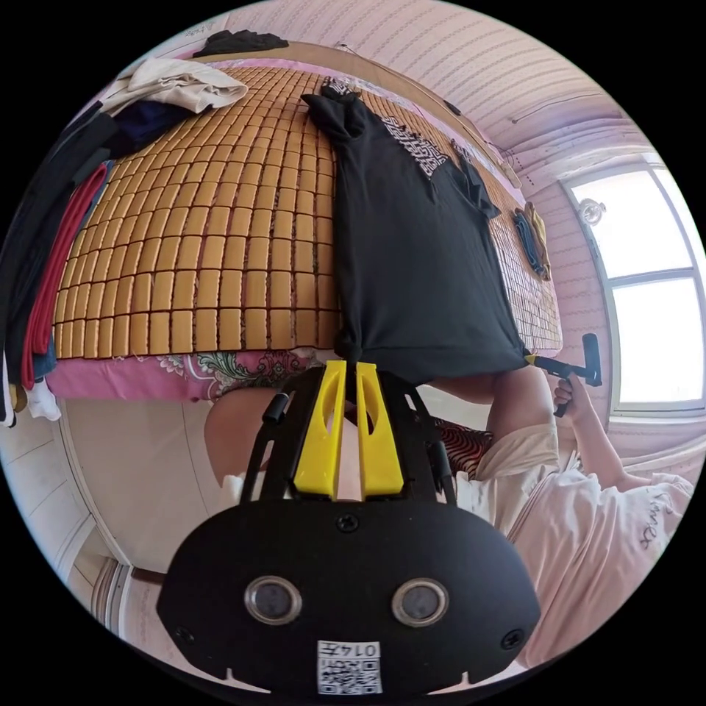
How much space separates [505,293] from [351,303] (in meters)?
0.442

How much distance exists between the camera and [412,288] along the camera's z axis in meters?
0.266

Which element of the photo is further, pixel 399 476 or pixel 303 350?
pixel 303 350

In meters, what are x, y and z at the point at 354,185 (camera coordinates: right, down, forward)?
(-0.004, -0.245, 0.228)

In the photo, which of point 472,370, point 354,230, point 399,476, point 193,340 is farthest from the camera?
point 472,370

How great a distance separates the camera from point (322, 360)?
218mm

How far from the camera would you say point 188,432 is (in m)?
0.537

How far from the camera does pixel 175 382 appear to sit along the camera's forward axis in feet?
0.531

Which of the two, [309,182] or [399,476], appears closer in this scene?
[399,476]

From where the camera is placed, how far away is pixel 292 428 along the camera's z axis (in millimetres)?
77

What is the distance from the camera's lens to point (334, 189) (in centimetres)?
22.0

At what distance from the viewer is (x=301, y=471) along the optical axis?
0.064 metres

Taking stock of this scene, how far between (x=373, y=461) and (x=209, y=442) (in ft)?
0.620

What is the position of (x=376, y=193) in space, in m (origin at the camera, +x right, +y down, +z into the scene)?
(0.029, -0.251, 0.248)

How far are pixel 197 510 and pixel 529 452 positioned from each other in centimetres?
103.9

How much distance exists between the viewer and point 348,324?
21.0 centimetres

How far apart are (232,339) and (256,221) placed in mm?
131

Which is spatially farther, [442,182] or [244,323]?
[442,182]

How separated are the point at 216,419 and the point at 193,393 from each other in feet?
0.136

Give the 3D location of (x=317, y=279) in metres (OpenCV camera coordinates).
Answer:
(-0.042, -0.087, 0.207)

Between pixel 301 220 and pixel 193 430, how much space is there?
71.9cm

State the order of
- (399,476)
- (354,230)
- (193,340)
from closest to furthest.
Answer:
(399,476) → (193,340) → (354,230)

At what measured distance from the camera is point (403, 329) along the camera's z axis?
0.252 m
